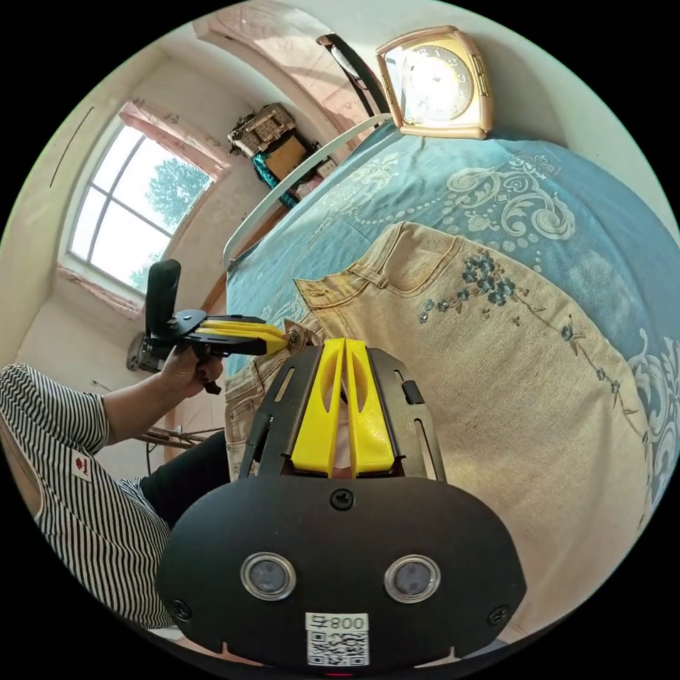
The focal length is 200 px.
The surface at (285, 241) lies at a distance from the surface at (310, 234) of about 114 mm.
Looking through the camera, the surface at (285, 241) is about 506 mm away.
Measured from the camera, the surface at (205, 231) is 2005 mm away.
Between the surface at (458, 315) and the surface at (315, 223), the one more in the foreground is the surface at (458, 315).
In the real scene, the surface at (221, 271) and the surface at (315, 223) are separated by 2728 mm, point to point.
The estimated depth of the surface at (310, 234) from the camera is 431 mm.
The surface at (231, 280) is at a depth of 669 mm.
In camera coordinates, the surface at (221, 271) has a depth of 2507 mm.
